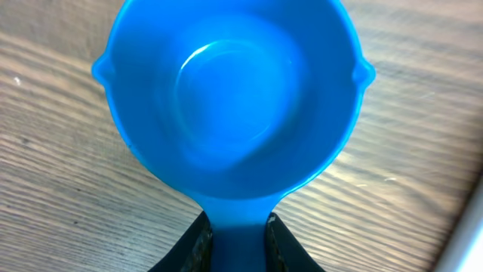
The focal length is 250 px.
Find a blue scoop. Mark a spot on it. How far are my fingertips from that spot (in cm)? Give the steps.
Where the fingertips would meet: pixel (239, 223), depth ≈ 9.5 cm
Blue scoop: pixel (235, 78), depth ≈ 11.2 cm
Forward = object depth − fingertip depth = 11.2 − 9.5 = 1.7 cm
Right of the fingertips ≈ -0.2 cm
Down from the fingertips ≈ -6.0 cm
Total distance = √(forward² + right² + down²) = √(1.7² + (-0.2)² + (-6.0)²) = 6.2 cm
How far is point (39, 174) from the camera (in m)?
0.144
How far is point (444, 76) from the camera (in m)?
0.153
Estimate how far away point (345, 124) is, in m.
0.085
